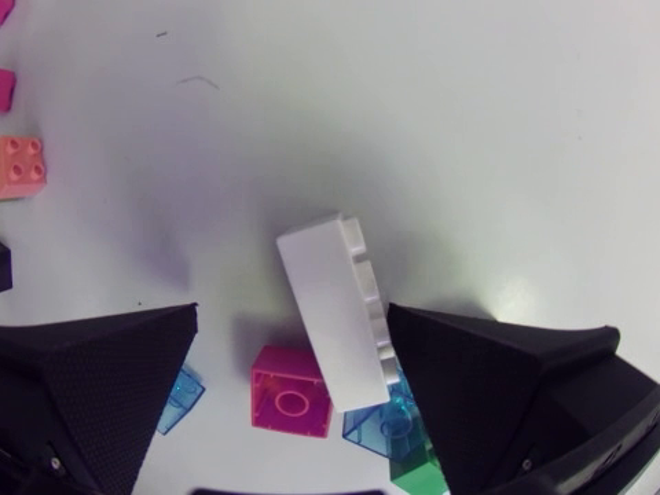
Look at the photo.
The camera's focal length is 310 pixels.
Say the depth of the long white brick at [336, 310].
Roughly 3.6in
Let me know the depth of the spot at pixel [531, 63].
Roughly 3.9in
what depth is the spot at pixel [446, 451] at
Roughly 2.8in
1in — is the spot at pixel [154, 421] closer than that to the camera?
No
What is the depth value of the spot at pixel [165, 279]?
Roughly 5.0in
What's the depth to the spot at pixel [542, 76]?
Roughly 3.9in
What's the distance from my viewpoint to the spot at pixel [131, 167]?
Roughly 4.7in
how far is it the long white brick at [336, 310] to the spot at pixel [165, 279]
Roughly 3.3in
